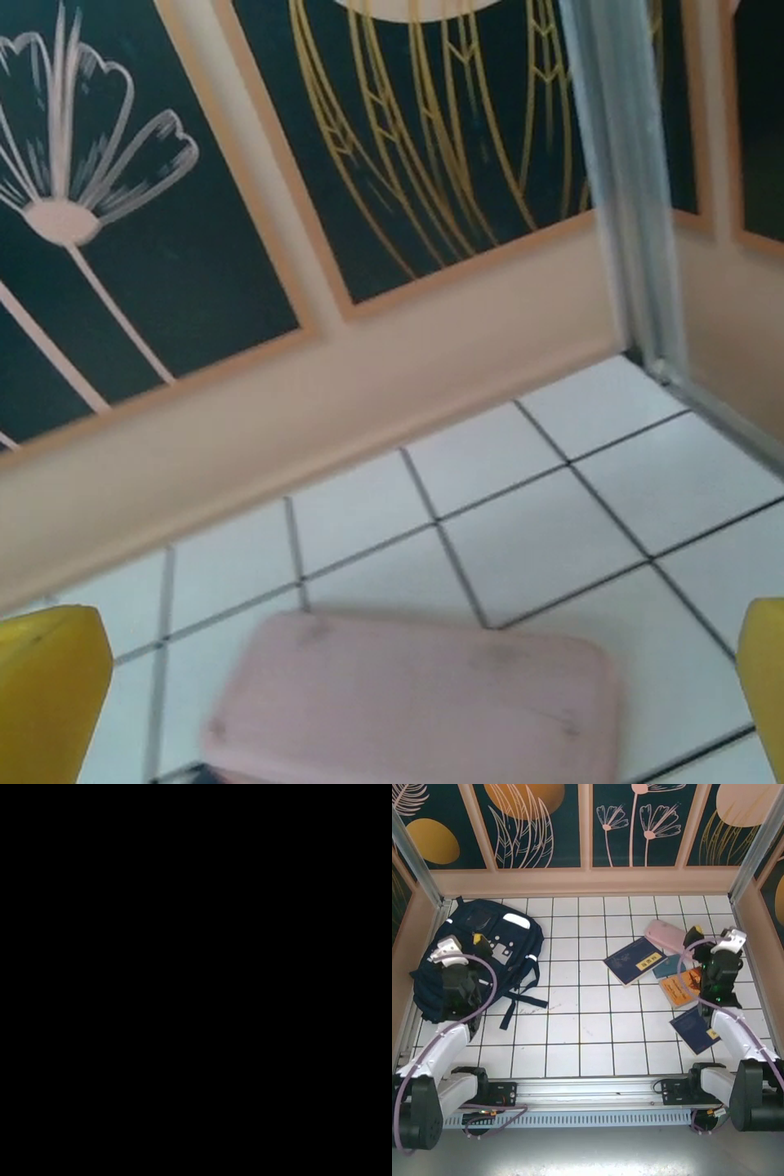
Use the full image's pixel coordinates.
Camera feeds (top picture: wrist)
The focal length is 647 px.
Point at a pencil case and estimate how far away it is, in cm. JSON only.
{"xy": [417, 716], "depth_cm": 29.7}
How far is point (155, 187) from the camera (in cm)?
43.1
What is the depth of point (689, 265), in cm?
48.8
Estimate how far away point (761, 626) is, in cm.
8.7
